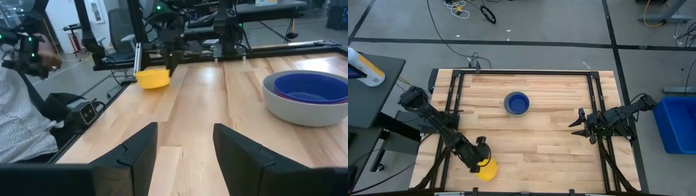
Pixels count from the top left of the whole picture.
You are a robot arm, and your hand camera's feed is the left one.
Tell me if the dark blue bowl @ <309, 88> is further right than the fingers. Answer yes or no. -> yes
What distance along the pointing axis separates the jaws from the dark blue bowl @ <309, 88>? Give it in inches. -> Roughly 10.5 inches.
